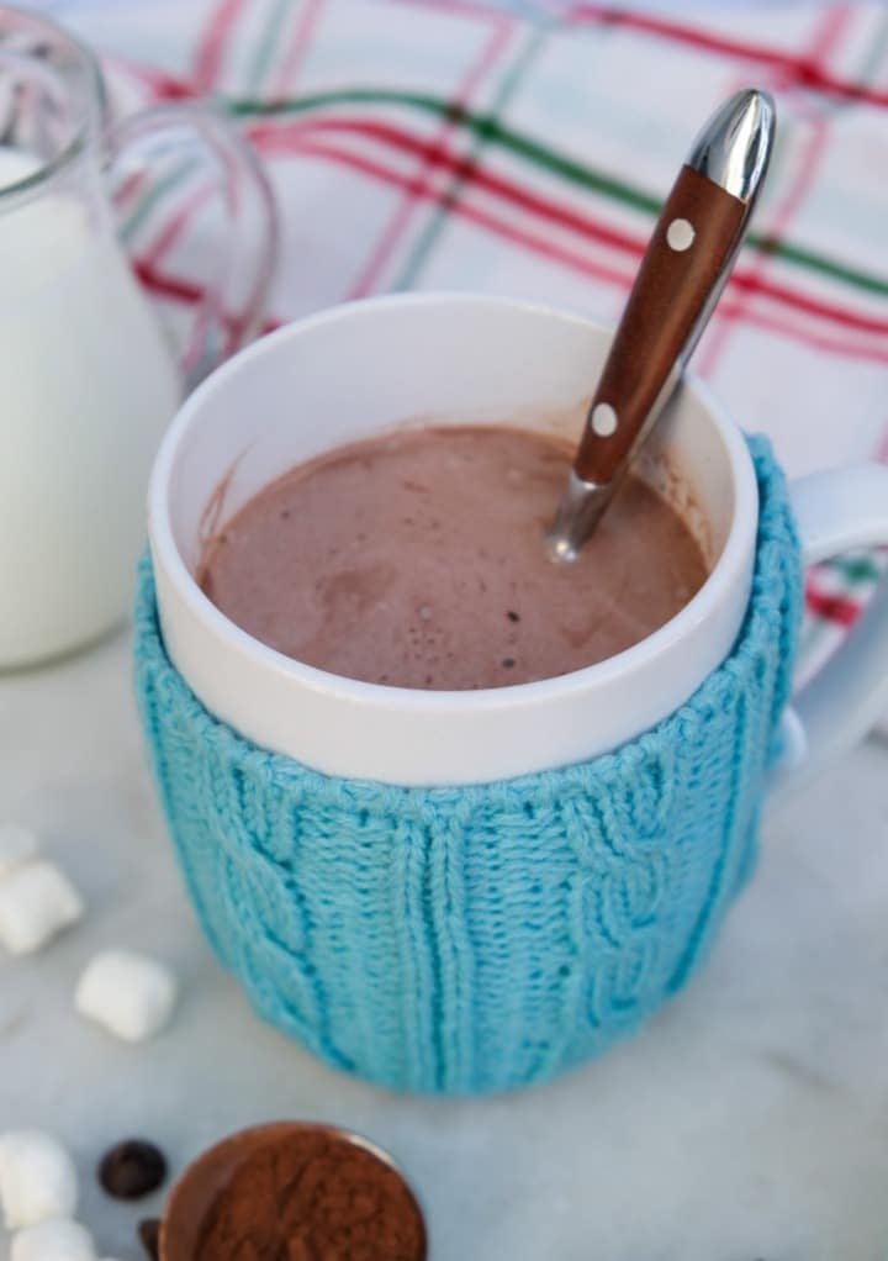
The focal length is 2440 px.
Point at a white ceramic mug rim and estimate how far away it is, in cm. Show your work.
Pixel: (416, 695)
Endpoints: (149, 504), (738, 569)
Span in the image = √((738 - 149)² + (569 - 504)²) = 593 px
Actual span ≈ 8.0 cm
Depth = focal length · actual span / span in the image = 2440 · 8.0 / 593 = 32.9 cm
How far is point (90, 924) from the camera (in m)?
0.41
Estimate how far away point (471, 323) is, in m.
0.37
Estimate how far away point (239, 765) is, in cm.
33.3
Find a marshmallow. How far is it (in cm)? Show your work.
Pixel: (126, 993)
Endpoints: (80, 979), (172, 1011)
Span in the image = √((172 - 80)² + (1011 - 979)²) = 97 px
Actual span ≈ 1.6 cm
Depth = focal length · actual span / span in the image = 2440 · 1.6 / 97 = 40.2 cm
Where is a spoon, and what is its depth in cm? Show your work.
Pixel: (666, 307)
Endpoints: (560, 558), (761, 93)
Span in the image = √((761 - 560)² + (558 - 93)²) = 507 px
Actual span ≈ 7.1 cm
Depth = focal length · actual span / span in the image = 2440 · 7.1 / 507 = 34.2 cm
